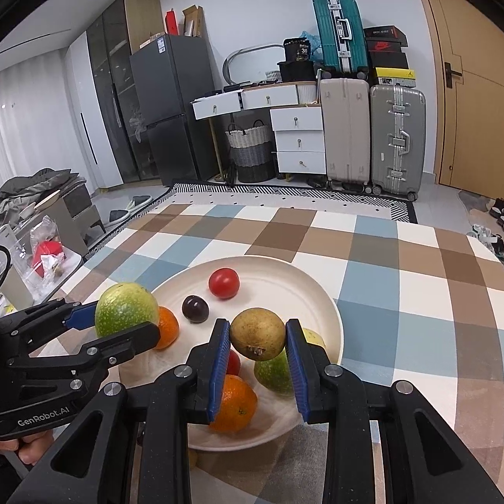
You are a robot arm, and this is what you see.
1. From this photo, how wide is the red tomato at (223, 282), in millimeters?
Approximately 36 millimeters
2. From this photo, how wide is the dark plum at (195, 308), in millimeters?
Approximately 32 millimeters
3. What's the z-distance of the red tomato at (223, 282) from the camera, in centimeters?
Approximately 25.9 centimeters
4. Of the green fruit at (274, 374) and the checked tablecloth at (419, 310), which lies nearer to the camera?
The green fruit
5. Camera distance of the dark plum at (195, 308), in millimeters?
Approximately 243 millimeters
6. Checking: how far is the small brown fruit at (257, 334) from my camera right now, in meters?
Approximately 0.117 meters
